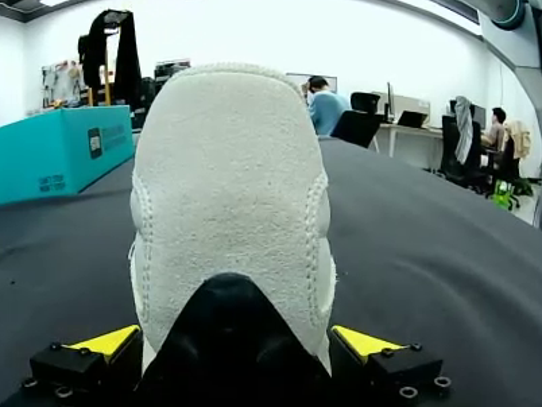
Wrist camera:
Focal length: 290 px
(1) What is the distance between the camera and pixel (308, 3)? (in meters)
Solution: Approx. 2.756 m.
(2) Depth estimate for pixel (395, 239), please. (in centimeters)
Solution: Approx. 24.6 cm.
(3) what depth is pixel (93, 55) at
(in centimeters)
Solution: Approx. 178.8 cm.
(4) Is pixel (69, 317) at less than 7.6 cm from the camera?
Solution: No.
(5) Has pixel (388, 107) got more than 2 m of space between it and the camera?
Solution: Yes.
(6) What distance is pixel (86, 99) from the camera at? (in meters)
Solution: Approx. 2.267 m.
